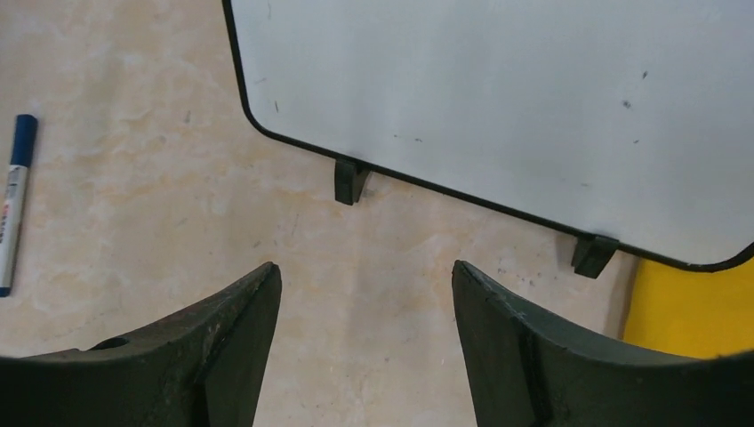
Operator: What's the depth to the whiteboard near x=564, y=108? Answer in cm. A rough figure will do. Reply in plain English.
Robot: 18 cm.
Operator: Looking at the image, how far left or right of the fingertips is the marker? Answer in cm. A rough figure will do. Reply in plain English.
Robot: Just about 27 cm left.
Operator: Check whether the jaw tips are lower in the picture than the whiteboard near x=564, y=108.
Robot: Yes.
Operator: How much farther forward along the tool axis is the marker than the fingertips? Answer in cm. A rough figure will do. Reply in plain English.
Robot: Estimated 16 cm.
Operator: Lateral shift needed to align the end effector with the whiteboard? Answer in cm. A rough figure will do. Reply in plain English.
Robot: 9 cm right to line up with the whiteboard.
